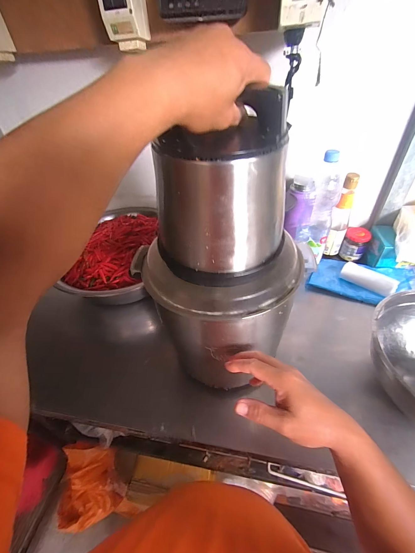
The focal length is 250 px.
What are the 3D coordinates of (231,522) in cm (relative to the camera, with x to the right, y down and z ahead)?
(2.9, 29.0, 29.4)

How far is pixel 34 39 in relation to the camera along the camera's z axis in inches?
23.12

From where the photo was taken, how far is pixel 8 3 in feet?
1.827

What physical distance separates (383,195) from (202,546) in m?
0.854

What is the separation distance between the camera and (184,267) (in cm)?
33.8

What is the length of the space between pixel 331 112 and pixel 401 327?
0.613 metres

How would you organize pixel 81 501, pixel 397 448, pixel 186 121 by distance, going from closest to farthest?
pixel 186 121
pixel 397 448
pixel 81 501

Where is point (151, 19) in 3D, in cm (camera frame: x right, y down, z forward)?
(-11.8, -54.2, 52.5)

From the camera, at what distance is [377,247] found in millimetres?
709

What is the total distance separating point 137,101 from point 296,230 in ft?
1.987

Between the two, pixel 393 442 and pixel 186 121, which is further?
pixel 393 442

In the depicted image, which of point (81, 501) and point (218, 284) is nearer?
point (218, 284)

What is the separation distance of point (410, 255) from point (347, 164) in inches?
14.35

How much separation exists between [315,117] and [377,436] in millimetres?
819

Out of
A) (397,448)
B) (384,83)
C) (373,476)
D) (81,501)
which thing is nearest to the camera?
(373,476)

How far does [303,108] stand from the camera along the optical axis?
0.746m

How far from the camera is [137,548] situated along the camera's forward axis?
0.206 metres

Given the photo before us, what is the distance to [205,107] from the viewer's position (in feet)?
0.708

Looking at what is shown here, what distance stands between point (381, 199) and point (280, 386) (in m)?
0.695

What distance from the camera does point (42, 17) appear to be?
0.562 m

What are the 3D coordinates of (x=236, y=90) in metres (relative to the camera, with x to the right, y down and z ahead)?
(0.026, -0.171, 0.228)

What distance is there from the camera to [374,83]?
2.069 ft

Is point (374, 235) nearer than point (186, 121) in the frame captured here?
No
